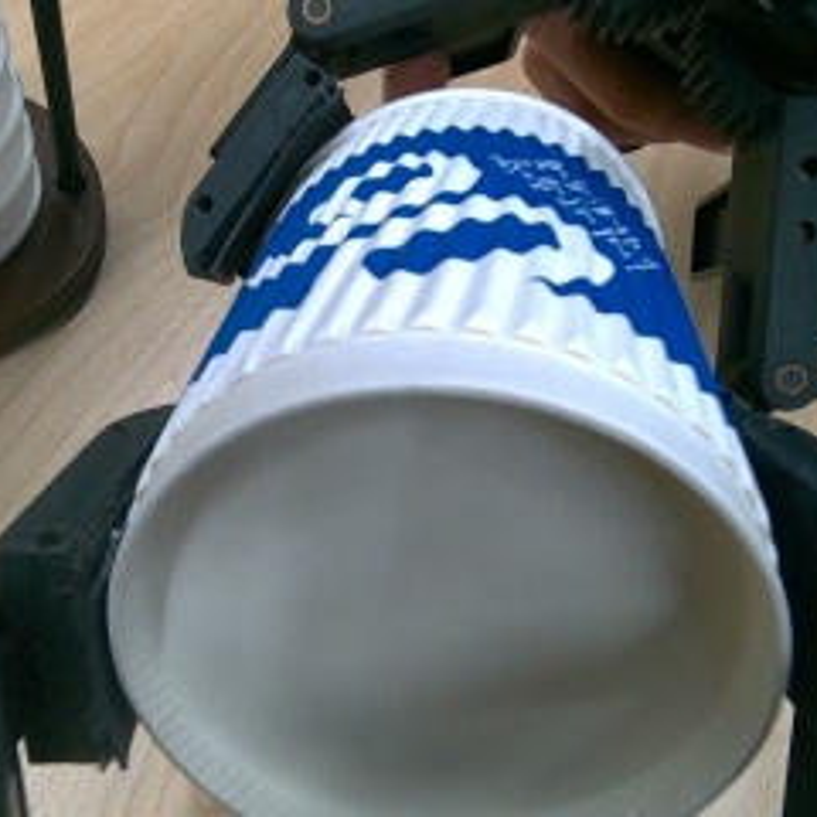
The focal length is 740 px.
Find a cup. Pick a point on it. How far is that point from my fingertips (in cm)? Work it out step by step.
Where the fingertips would meet: pixel (428, 457), depth ≈ 11.4 cm
Cup: pixel (447, 600), depth ≈ 6.6 cm
Forward = object depth - fingertip depth = 6.6 - 11.4 = -4.8 cm
Right of the fingertips ≈ -0.2 cm
Down from the fingertips ≈ 1.0 cm
Distance = √(forward² + right² + down²) = √((-4.8)² + (-0.2)² + 1.0²) = 4.9 cm
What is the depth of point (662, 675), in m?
0.07
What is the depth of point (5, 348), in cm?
19.6
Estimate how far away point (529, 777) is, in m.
0.07
